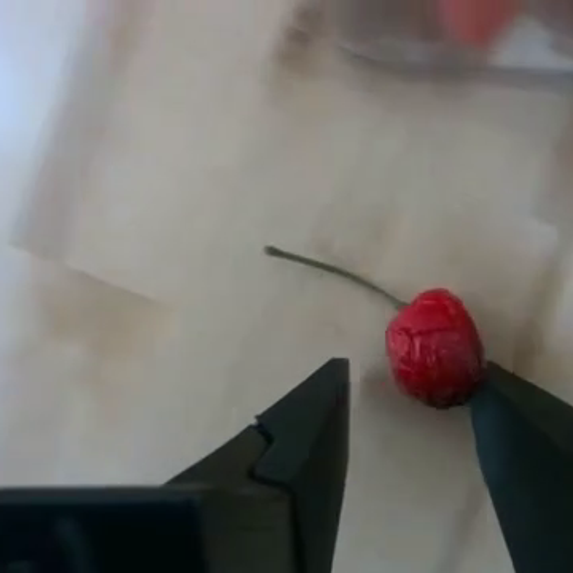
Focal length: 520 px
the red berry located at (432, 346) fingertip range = 0.019 m
